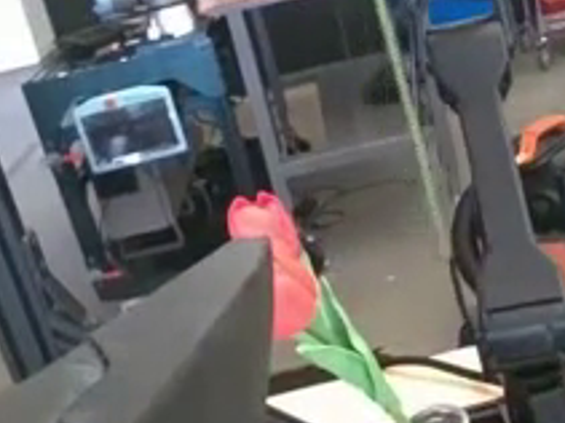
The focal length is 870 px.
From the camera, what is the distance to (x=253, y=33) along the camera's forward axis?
278.0cm

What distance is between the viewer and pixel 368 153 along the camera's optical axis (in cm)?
306.9

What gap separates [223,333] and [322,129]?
10.738 ft

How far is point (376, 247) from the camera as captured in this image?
2.880 meters

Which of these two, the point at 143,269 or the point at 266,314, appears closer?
the point at 266,314

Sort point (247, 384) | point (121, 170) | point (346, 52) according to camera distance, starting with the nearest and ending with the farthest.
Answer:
point (247, 384) → point (121, 170) → point (346, 52)

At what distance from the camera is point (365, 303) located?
2574 millimetres

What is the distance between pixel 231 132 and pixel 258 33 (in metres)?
0.354

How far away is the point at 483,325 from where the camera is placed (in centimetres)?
66.6

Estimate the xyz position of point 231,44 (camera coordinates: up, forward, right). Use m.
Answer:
(0.535, 2.751, -0.157)

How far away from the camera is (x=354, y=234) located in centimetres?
300.2

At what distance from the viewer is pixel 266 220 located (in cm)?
48.2

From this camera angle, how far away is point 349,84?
364.0 centimetres

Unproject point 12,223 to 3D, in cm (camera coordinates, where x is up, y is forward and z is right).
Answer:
(-0.6, 61.5, -18.2)

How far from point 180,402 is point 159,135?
2566mm

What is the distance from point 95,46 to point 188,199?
580 mm
